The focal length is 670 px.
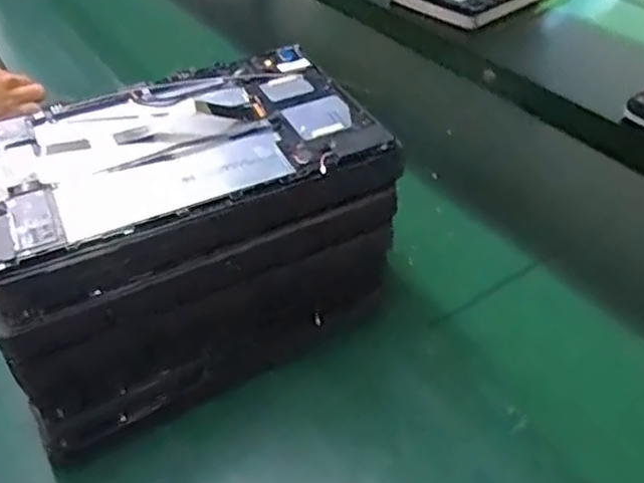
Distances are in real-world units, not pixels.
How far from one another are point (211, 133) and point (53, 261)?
133 mm

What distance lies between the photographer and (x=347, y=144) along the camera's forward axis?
15.91 inches

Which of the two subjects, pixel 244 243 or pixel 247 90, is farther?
pixel 247 90

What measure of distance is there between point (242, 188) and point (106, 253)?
0.082 meters

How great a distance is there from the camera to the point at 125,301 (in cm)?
36.9

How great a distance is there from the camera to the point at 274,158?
0.403 m

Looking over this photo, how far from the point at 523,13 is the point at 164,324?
2.692 feet

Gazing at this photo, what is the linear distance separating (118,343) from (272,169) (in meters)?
0.134

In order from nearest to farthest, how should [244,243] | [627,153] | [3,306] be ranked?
[3,306] → [244,243] → [627,153]

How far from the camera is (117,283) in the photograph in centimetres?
36.1

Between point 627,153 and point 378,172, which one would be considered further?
point 627,153

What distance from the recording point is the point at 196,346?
411 mm

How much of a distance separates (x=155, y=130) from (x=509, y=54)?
0.734 meters

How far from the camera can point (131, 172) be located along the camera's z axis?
402 mm

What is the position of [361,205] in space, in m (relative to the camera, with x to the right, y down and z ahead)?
(0.023, -0.022, 0.407)

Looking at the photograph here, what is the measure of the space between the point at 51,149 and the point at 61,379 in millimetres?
144

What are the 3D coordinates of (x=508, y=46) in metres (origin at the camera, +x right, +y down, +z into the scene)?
(0.278, -0.291, 1.008)

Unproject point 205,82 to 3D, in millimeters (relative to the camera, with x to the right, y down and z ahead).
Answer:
(-83, -113, 473)

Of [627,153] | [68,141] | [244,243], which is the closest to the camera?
[244,243]

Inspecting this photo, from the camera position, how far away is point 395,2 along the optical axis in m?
1.018

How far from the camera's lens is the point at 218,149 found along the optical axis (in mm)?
415

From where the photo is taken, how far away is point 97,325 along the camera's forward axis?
370 mm

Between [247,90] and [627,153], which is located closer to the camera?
[247,90]
